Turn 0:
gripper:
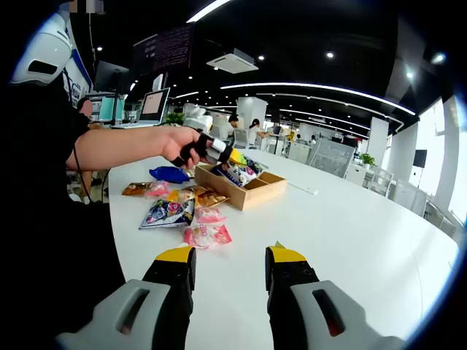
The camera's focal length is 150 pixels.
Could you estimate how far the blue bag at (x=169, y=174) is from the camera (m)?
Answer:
0.396
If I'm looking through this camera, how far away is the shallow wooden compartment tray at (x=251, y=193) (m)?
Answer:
0.333
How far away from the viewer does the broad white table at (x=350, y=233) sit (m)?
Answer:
0.269
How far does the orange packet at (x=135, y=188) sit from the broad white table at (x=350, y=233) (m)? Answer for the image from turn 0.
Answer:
0.530
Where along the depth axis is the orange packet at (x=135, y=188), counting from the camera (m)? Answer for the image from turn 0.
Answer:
0.320
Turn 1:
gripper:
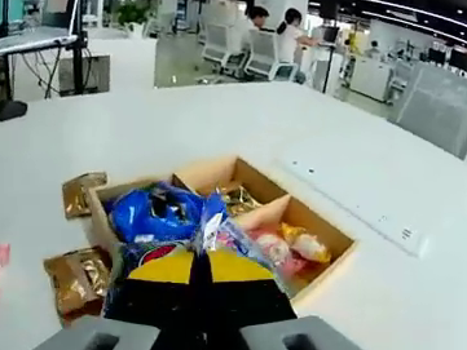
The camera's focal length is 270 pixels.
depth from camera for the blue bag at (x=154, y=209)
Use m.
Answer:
0.200
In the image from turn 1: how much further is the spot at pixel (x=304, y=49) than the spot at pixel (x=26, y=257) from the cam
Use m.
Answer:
2.859
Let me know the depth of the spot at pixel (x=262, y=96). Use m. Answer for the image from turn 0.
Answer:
5.242
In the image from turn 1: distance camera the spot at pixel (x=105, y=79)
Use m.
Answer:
1.810
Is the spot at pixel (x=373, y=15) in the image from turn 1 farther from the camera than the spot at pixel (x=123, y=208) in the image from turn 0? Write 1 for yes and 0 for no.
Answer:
1
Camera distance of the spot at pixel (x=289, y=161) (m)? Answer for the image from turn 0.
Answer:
1.099
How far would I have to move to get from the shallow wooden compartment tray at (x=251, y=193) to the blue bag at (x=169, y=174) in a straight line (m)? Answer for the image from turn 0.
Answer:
0.227
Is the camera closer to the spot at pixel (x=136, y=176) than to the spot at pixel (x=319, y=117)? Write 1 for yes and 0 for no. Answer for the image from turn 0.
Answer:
1
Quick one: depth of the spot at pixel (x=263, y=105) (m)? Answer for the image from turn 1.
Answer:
0.747
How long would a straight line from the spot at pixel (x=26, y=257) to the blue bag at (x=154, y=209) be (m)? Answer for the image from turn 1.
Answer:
0.154
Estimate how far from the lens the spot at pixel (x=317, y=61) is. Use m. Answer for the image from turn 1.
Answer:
3.295
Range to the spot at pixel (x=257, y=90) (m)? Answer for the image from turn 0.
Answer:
4.918
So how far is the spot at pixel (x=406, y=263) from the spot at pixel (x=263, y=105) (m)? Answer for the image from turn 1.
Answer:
0.575
